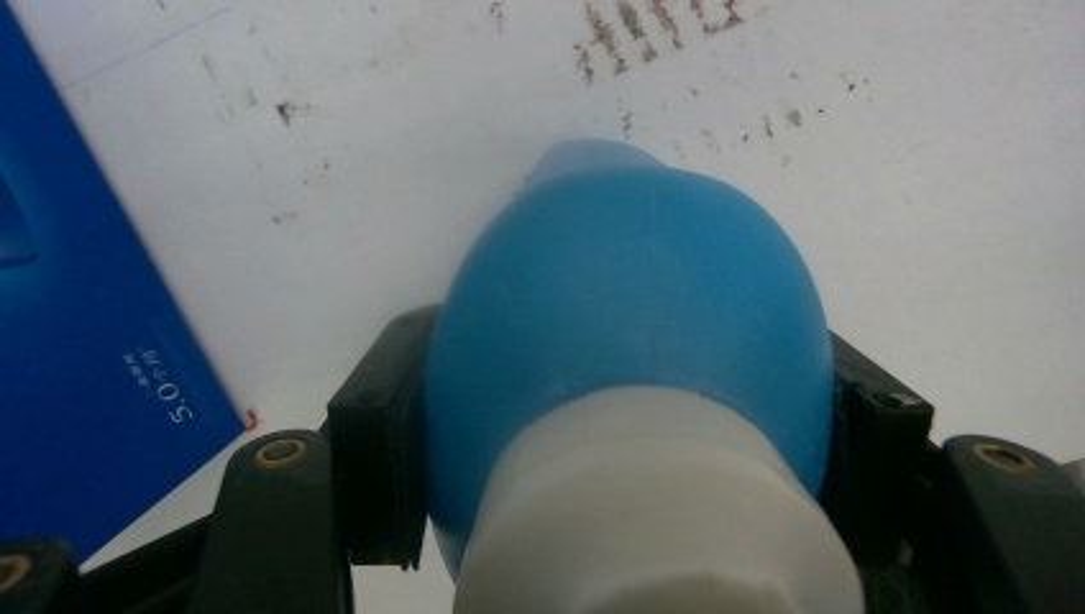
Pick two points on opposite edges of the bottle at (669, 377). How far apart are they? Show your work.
Physical size ≈ 6.1 cm
Endpoints: (426, 377), (832, 377)
Size in the image = 832 − 426 = 406 px
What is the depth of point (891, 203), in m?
0.217
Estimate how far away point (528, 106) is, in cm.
21.2
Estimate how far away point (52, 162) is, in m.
0.200
